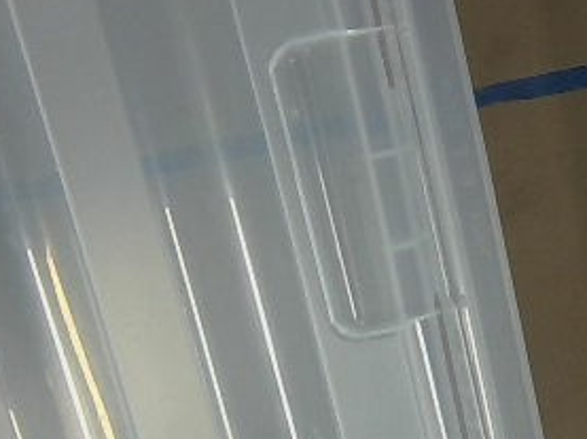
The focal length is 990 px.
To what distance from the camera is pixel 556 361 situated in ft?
1.52

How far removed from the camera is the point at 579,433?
46.6cm

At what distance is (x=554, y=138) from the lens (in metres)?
0.45

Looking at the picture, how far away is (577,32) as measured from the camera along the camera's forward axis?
0.44 metres

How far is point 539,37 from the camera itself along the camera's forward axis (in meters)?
0.45
